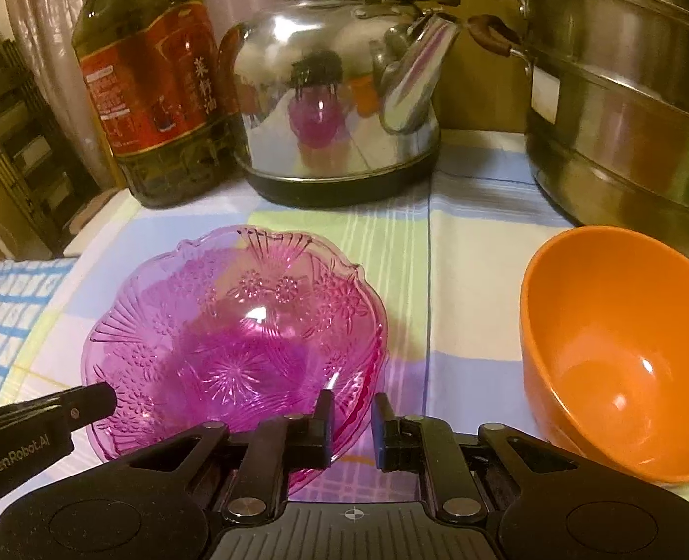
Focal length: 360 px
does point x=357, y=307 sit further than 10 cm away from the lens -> Yes
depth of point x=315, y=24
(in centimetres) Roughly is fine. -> About 26 cm
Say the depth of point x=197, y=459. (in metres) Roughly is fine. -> About 0.07 m
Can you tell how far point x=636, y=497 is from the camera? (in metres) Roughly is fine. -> About 0.04 m
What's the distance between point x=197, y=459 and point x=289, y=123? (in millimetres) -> About 300 mm
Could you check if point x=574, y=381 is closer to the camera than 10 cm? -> No
